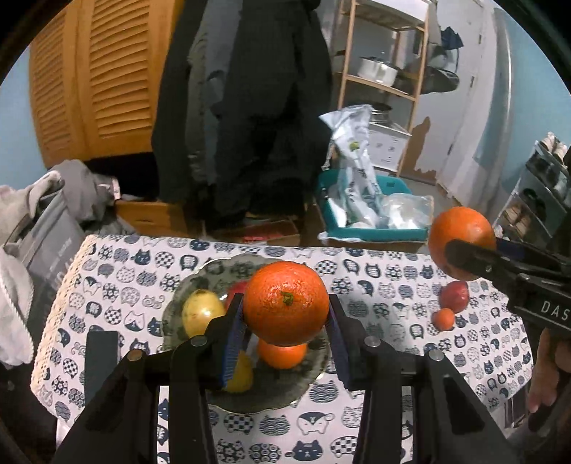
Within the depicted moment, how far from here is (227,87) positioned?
1.298 feet

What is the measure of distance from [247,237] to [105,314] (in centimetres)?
57.9

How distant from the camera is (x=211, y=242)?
0.414 m

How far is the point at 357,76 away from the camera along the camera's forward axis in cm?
67.2

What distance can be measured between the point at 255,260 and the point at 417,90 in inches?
31.39

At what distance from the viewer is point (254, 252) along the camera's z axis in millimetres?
408

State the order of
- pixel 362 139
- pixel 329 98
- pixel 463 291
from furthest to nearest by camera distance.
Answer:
pixel 362 139
pixel 329 98
pixel 463 291

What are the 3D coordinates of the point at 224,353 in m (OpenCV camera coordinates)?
(-0.021, 0.042, 0.067)

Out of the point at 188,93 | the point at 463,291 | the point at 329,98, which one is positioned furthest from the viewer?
the point at 329,98

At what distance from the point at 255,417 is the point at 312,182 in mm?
590

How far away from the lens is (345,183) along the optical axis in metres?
0.574

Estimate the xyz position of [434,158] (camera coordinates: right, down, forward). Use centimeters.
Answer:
(127.9, -65.1, 152.9)

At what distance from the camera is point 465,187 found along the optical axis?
54.13 inches

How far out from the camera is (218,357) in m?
0.065

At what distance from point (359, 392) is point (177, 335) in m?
0.276

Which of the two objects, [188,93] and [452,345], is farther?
[188,93]

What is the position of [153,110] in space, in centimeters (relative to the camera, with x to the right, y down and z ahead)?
(-37.1, -35.1, 47.9)

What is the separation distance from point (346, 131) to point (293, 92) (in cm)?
16.1

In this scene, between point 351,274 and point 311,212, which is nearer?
point 351,274

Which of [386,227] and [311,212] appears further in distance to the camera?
[311,212]

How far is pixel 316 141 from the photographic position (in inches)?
21.49

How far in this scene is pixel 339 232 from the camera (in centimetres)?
54.1

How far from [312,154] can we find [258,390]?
0.546 m
